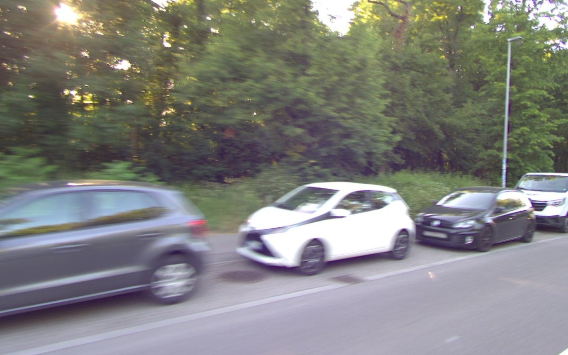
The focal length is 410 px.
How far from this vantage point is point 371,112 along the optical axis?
14931mm

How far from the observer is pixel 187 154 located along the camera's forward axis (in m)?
20.2

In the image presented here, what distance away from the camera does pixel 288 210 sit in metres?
7.18

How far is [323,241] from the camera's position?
7.00 m

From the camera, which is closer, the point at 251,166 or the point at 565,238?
the point at 565,238

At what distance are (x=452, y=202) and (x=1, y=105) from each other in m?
10.8

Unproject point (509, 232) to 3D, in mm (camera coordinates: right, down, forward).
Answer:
(5565, 1298, 9877)

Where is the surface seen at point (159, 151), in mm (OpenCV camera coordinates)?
(-6106, -1217, 20619)

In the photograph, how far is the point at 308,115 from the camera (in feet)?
38.4

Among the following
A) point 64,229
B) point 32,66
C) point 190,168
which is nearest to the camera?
point 64,229

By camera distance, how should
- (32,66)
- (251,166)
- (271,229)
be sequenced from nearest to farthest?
(271,229), (32,66), (251,166)

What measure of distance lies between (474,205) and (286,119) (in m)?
6.40

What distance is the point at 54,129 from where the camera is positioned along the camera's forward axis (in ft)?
38.1

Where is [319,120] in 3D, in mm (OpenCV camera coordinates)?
(1058, -1609, 12146)

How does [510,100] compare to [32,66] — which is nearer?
[32,66]

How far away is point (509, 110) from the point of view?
20.0 metres

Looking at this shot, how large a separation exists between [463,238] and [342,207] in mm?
3046

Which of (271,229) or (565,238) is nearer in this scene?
(271,229)

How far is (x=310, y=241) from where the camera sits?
6720mm

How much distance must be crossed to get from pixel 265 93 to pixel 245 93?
64cm

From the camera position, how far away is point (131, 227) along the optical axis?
483cm

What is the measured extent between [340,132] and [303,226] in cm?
686

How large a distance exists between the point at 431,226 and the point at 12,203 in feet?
26.7
